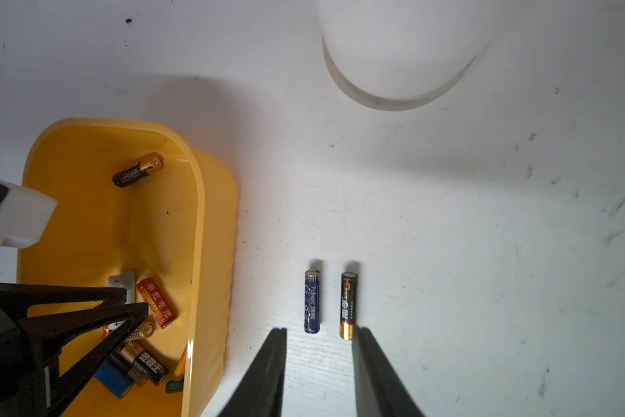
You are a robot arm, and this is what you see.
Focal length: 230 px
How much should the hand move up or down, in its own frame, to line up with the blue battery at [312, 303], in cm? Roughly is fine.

7 centimeters down

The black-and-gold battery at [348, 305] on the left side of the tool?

No

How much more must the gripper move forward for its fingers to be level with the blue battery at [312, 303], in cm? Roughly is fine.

8 centimeters

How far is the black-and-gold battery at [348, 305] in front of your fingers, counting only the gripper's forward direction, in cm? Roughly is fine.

7 centimeters

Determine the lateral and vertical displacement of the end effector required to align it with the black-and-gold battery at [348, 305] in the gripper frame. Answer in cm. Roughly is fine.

3 centimeters right, 6 centimeters down

